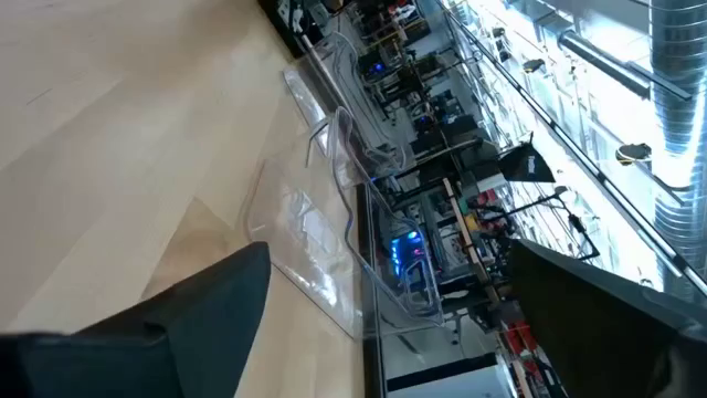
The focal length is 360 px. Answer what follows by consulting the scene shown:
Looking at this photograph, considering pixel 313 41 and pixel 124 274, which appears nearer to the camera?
pixel 124 274

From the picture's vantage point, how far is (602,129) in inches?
141.07

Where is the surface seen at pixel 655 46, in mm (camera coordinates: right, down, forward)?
(2026, -1013, 2379)

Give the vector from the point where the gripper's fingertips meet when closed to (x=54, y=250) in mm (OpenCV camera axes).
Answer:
(-164, 8, 77)

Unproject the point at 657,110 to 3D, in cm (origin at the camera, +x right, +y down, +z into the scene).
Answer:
(222.5, -64.9, 259.2)

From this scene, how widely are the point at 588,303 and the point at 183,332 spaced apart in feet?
0.262

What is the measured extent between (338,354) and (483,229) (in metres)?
3.031

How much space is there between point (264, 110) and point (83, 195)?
300 mm

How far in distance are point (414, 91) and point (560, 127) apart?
1675 mm

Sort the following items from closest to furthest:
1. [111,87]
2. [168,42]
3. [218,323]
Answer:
[218,323] → [111,87] → [168,42]

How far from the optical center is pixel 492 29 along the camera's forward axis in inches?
163.19

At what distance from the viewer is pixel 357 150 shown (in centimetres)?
81.2

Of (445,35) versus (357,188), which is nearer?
(357,188)

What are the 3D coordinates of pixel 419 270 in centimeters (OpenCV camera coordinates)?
(9.5, 9.7, 50.1)

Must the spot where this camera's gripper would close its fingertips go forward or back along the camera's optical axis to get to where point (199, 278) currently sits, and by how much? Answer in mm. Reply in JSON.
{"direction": "back", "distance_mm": 29}

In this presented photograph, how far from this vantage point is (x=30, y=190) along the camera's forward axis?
0.614 feet

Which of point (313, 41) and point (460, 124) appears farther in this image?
point (460, 124)

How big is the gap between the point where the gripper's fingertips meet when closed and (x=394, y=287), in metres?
0.408

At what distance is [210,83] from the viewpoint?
1.267 ft

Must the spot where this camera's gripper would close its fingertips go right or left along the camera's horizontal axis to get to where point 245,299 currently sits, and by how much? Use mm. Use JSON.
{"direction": "left", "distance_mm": 36}

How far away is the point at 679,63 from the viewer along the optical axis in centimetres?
233.2

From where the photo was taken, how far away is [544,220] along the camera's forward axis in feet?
10.851

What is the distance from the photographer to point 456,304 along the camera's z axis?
3.465 metres

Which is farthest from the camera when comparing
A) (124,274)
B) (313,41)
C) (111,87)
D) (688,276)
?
(688,276)

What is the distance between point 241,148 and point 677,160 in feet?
11.067

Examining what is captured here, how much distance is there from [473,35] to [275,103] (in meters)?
4.341

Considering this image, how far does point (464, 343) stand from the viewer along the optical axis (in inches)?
156.56
